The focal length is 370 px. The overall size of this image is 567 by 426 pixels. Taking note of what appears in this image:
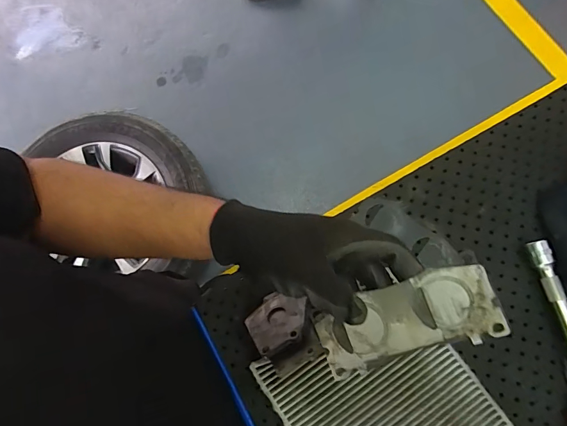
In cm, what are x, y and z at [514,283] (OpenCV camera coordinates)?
(26.2, 8.1, 45.7)

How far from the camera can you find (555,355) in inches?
17.36

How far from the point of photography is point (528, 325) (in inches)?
17.51

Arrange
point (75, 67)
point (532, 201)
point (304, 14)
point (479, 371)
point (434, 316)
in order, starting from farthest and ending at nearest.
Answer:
1. point (304, 14)
2. point (75, 67)
3. point (532, 201)
4. point (479, 371)
5. point (434, 316)

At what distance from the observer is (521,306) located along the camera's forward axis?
450 millimetres

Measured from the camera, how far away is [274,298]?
0.424 meters

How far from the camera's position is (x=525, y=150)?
500 millimetres

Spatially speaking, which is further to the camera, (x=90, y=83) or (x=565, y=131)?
(x=90, y=83)

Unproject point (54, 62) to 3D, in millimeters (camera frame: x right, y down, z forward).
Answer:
(-1047, -687, 1604)

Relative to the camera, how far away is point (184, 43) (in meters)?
1.711

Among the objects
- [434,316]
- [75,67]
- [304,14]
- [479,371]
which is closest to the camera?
[434,316]

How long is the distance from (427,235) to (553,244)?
0.128 metres

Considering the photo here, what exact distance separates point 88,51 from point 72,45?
12.0 cm

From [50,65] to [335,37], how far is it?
133.9 cm

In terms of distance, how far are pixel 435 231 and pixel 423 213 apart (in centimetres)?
2.5

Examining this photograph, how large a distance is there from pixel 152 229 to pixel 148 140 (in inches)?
41.68

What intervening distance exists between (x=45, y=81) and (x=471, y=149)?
5.921ft

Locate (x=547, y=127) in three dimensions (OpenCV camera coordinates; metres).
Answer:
(0.331, -0.107, 0.508)

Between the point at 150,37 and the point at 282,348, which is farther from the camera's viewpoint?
the point at 150,37

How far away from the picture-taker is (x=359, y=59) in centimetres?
183.7

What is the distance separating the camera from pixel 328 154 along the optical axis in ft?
6.401

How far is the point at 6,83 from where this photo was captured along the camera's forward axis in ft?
5.239
